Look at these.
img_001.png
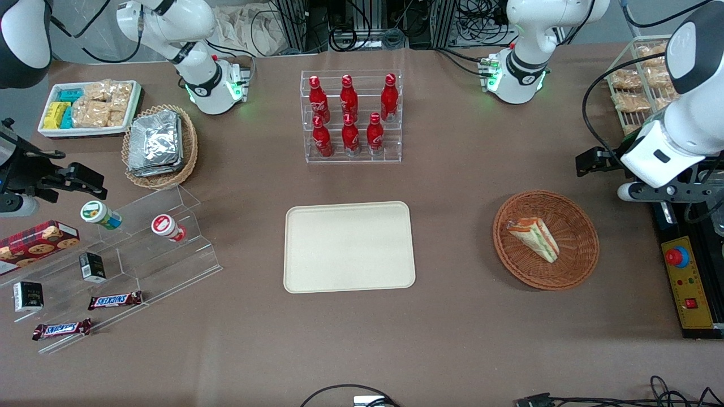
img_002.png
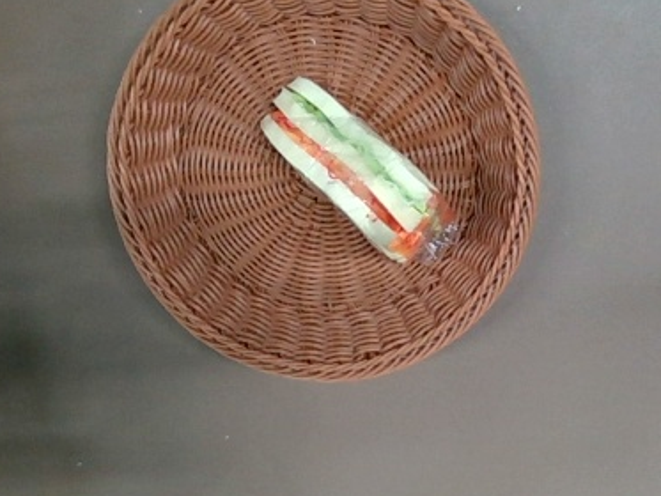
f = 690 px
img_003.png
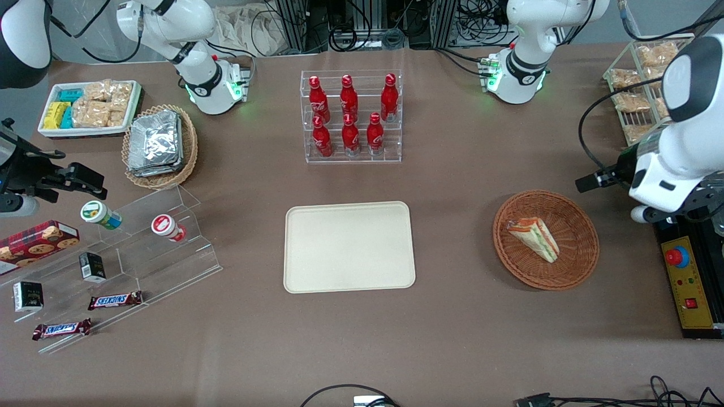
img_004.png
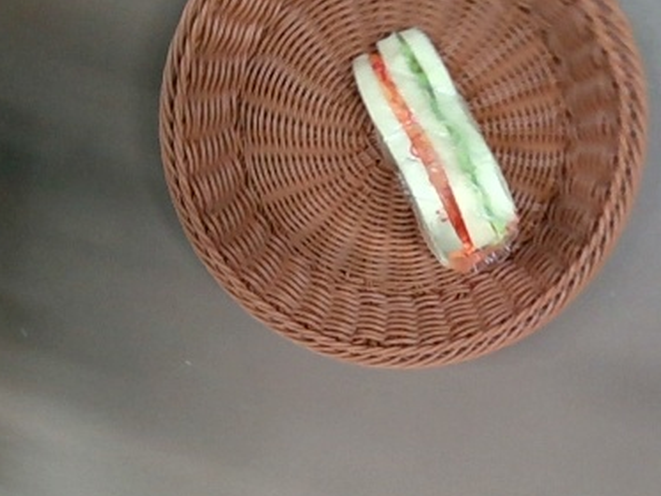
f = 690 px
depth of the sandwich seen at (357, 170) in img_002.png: 42.6 cm
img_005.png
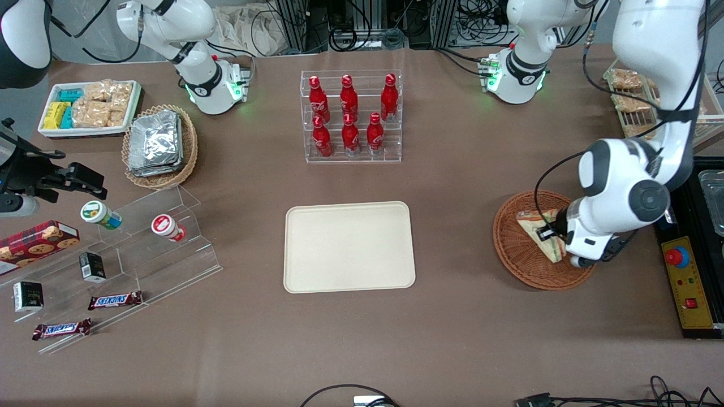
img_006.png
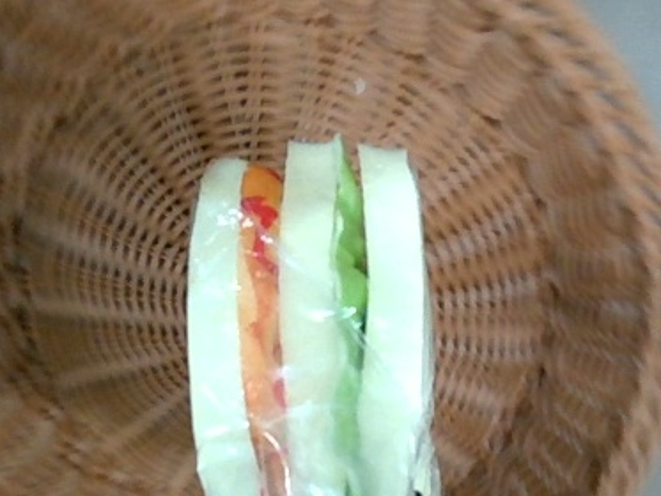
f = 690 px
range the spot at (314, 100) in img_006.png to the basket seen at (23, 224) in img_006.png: 12.7 cm
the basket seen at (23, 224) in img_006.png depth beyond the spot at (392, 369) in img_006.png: 15.6 cm
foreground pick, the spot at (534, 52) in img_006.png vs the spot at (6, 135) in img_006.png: the spot at (534, 52) in img_006.png
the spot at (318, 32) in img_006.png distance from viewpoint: 25.6 cm
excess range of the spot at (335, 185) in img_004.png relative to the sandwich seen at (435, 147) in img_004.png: 9.5 cm
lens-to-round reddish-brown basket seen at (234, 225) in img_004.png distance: 47.8 cm
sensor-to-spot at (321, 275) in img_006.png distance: 13.2 cm
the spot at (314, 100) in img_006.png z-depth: 26.2 cm
